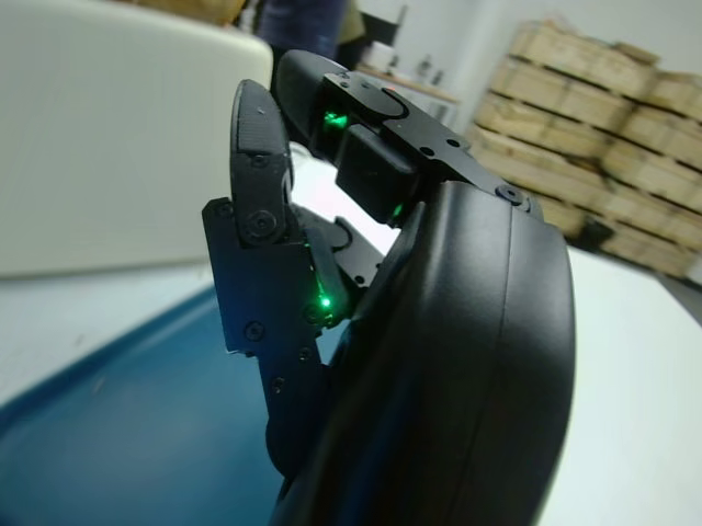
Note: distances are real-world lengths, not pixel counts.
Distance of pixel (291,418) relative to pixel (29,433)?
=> roughly 16.5 cm
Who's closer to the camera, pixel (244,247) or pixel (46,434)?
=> pixel (244,247)
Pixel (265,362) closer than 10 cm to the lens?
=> yes
